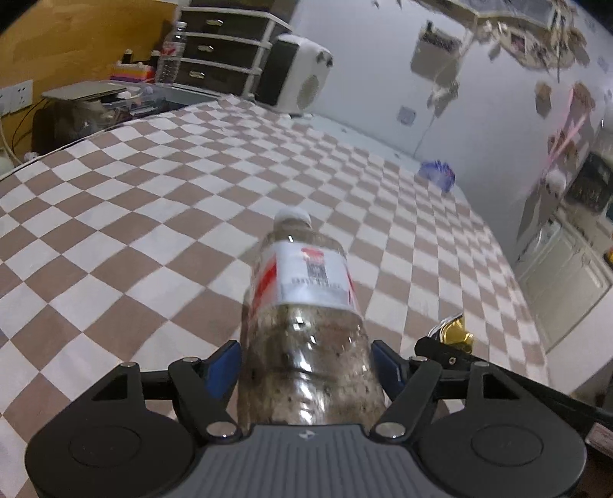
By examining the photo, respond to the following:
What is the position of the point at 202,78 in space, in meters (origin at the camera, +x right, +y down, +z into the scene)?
(-0.312, -0.607, 0.666)

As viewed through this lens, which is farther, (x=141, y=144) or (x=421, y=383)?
(x=141, y=144)

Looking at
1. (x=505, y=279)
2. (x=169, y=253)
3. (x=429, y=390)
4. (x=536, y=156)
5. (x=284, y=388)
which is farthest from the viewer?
(x=536, y=156)

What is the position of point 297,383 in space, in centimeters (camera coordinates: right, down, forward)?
(-0.3, 3.9, 10.3)

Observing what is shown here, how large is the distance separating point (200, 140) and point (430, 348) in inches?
16.85

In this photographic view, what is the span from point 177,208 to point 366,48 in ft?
2.838

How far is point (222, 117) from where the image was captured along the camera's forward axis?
499mm

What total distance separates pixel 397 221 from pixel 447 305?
159 millimetres

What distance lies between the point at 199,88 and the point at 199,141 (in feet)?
1.615

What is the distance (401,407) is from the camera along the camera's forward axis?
0.227ft

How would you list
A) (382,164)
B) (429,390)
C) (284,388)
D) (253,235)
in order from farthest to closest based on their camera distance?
1. (382,164)
2. (253,235)
3. (284,388)
4. (429,390)

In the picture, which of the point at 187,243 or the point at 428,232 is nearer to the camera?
the point at 187,243

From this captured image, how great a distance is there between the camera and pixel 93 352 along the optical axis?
0.433ft

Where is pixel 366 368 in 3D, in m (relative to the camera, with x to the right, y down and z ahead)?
(0.025, 0.037, 0.114)

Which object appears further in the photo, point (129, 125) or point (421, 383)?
point (129, 125)

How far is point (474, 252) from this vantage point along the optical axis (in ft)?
1.451

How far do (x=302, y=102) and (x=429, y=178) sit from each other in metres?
0.396

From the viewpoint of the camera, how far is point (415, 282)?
0.302 m

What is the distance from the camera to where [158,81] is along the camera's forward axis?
2.143ft

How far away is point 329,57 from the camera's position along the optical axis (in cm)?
61.0

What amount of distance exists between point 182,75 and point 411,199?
0.776m

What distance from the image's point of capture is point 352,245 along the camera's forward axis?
0.310m

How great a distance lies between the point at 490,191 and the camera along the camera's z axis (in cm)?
82.8
